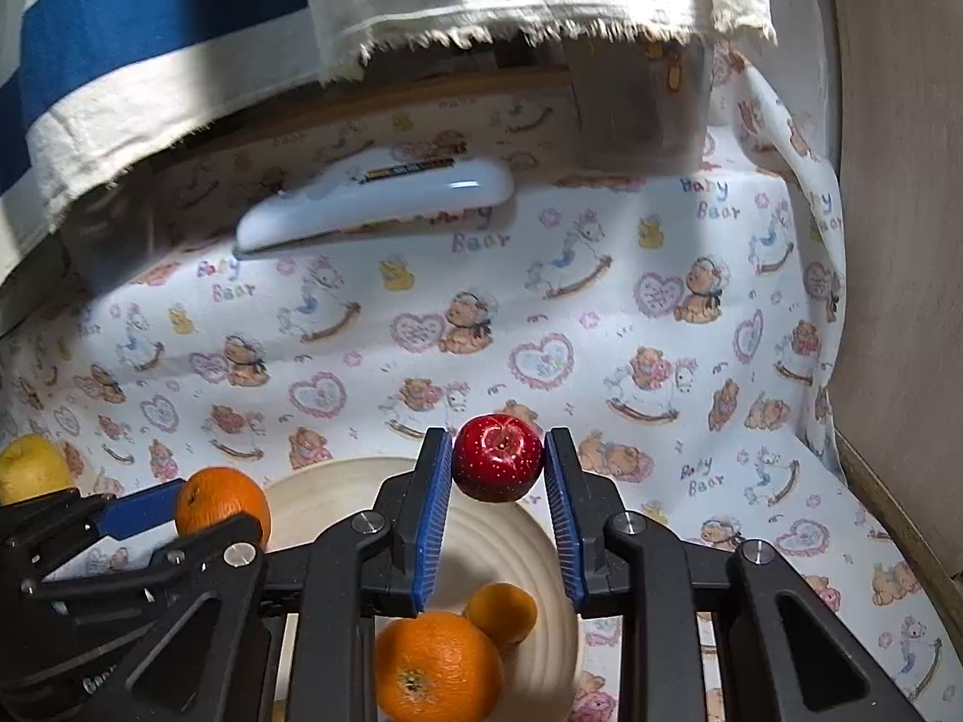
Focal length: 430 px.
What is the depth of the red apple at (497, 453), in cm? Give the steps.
Actual span ≈ 2.5 cm
Endpoints: (497, 413), (497, 501)
Apparent span = 501 - 413 = 88 px
Depth = focal length × actual span / apparent span = 430 × 2.5 / 88 = 12.2 cm
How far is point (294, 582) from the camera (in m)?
0.06
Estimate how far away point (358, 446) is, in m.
0.25
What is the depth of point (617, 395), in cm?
23.7
